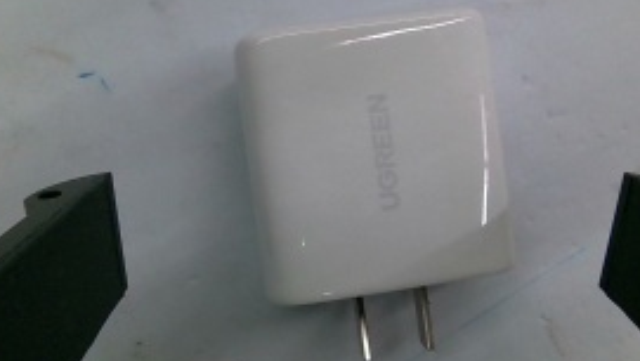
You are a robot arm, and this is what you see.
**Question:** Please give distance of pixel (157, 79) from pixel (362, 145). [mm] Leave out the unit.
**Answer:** 52

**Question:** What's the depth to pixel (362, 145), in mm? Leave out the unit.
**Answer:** 89

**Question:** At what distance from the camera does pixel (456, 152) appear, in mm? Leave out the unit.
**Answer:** 90

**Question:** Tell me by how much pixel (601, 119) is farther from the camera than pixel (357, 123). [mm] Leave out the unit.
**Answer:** 33

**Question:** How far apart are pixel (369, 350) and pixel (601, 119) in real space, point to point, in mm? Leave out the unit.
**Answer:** 77

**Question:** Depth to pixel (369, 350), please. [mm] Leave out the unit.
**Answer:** 115

